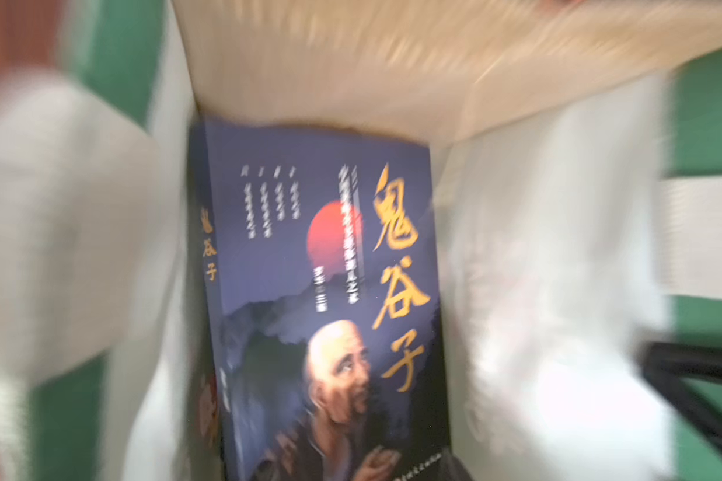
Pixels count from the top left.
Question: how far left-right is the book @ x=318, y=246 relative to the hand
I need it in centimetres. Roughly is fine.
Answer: 2 left

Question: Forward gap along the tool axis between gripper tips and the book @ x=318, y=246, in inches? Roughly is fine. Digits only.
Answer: 4

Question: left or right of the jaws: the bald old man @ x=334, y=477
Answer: left

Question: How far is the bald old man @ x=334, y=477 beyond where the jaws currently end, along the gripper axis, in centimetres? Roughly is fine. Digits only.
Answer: 6

